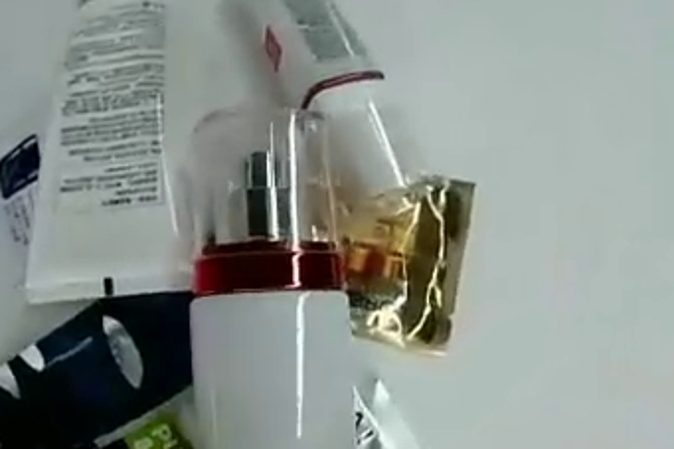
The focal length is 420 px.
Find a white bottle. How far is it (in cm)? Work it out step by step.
Location: (271, 351)
Endpoints: (196, 404), (350, 396)
Apparent span = sqrt((350 - 196)^2 + (404 - 396)^2) = 154 px
Real span ≈ 3.6 cm
Distance = focal length * real span / apparent span = 420 * 3.6 / 154 = 9.8 cm
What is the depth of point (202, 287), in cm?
9.9
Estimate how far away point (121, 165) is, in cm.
12.4
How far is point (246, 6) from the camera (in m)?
0.15
